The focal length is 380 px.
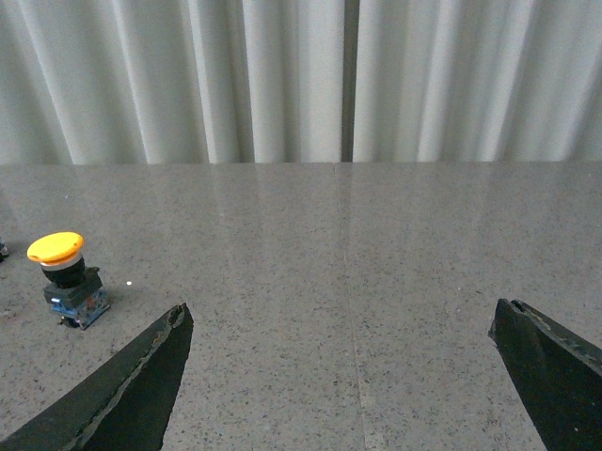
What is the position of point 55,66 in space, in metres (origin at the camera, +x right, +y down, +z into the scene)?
(-0.394, -0.263, 0.595)

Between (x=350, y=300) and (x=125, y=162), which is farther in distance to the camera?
(x=125, y=162)

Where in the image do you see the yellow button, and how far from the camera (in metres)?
(65, 278), 0.293 metres

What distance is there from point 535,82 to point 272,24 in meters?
0.45

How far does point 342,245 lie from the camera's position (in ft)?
1.41

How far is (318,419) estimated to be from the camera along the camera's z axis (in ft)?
0.81

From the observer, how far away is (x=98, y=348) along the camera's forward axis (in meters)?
0.30

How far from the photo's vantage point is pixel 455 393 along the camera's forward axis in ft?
0.86

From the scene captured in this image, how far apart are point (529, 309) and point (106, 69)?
0.73 m

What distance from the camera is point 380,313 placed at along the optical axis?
0.33 metres

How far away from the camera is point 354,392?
0.26 meters

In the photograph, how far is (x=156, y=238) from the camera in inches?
17.64

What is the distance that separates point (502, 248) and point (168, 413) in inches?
16.59

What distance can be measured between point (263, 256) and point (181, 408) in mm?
187

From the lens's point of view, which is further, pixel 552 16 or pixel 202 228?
pixel 552 16

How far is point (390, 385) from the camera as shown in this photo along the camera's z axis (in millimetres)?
268

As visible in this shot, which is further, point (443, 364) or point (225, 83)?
point (225, 83)

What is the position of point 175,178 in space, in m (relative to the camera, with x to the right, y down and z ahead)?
(-0.205, -0.083, 0.608)
